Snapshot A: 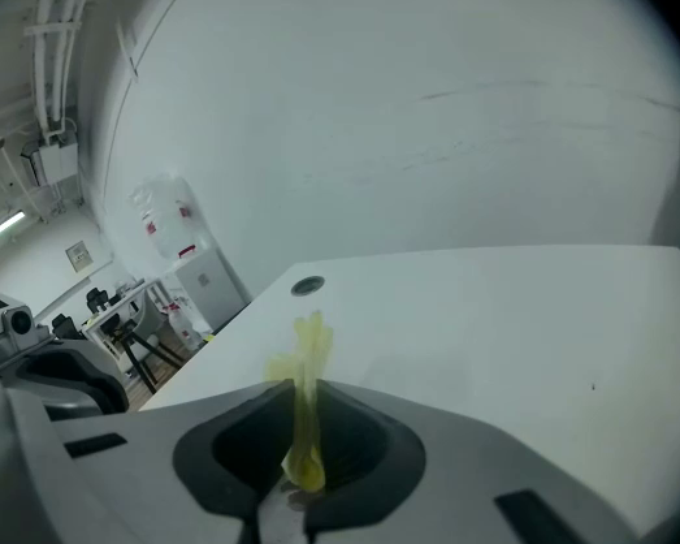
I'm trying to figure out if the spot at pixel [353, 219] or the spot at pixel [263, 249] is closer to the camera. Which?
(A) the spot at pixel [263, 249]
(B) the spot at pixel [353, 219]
B
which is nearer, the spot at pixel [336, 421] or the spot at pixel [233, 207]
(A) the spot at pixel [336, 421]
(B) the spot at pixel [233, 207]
A
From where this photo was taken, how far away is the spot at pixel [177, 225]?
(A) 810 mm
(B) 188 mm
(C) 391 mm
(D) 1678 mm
A
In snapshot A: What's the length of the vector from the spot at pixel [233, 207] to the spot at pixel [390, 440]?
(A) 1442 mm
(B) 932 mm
B
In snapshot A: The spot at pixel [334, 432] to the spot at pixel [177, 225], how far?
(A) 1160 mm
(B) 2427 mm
A
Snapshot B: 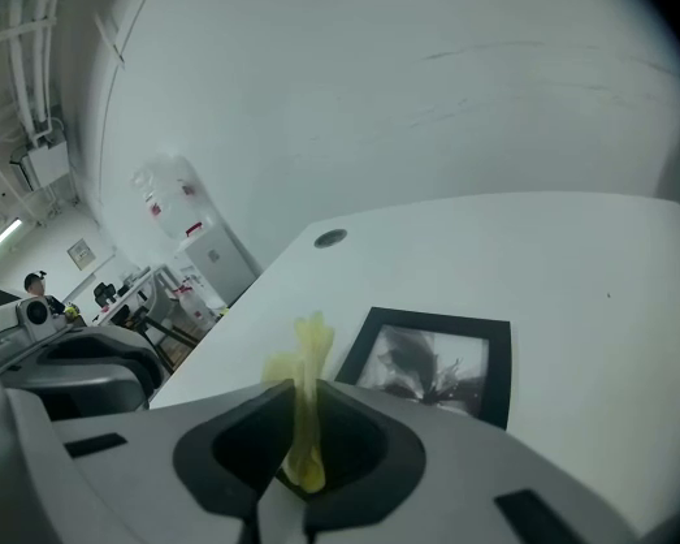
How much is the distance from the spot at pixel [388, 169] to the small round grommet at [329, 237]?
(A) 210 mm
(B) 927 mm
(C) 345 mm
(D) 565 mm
C
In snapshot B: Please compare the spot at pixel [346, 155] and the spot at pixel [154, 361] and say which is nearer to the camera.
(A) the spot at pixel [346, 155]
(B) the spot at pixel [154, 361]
B
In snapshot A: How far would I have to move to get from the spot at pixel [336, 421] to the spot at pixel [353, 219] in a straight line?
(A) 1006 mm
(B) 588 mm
B
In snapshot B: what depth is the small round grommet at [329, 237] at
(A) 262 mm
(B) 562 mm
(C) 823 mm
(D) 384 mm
D
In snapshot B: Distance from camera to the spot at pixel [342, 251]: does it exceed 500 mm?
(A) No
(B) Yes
A
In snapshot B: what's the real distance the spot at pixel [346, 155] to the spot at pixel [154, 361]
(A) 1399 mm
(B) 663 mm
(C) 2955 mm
B
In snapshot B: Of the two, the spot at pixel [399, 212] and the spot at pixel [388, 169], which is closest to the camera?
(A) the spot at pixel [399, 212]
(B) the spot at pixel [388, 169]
A
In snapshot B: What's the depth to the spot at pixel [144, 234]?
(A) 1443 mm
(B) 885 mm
A
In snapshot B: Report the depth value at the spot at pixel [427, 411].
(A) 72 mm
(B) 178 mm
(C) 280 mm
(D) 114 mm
A
